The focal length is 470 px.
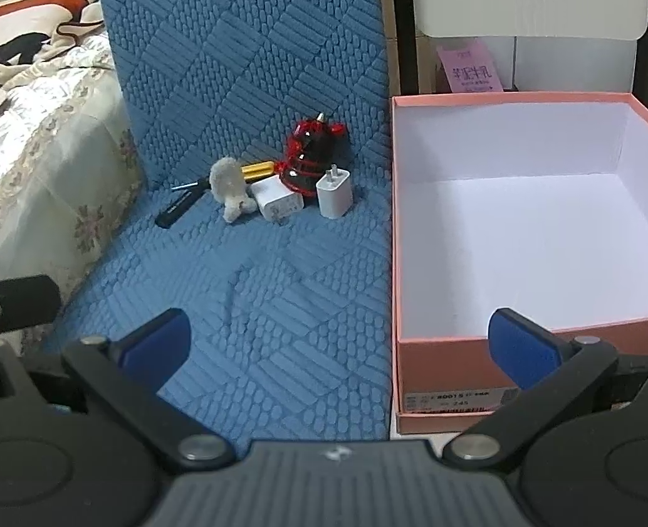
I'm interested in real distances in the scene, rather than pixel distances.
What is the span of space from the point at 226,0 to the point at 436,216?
0.335 meters

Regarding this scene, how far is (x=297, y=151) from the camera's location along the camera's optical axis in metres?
0.508

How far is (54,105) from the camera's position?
48.0cm

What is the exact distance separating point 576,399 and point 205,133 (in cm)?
54.2

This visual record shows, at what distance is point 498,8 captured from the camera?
0.414 m

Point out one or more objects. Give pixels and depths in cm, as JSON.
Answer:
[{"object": "fluffy white toy", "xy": [227, 186], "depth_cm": 49.7}, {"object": "yellow-handled screwdriver", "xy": [257, 169], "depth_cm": 54.1}, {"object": "blue mat", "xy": [283, 290], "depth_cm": 44.3}, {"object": "empty pink box", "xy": [521, 253], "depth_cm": 44.5}, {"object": "red-and-black toy", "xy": [310, 152], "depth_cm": 50.4}, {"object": "black stick", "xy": [176, 210], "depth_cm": 54.1}]

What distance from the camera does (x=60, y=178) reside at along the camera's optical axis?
0.452 meters

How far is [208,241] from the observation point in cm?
49.9

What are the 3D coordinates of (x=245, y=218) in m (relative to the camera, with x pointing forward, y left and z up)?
(0.524, 0.089, 0.051)

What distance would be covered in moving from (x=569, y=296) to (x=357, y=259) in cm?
21.5

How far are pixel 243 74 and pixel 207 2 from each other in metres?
0.097

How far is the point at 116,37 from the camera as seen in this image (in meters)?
0.485

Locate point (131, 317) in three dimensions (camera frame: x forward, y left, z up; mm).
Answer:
(432, 190, -56)

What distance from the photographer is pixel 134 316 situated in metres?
0.431

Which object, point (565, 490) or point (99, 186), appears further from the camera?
point (99, 186)

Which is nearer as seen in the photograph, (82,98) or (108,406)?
(108,406)

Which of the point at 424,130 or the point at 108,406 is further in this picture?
the point at 424,130

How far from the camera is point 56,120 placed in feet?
1.525
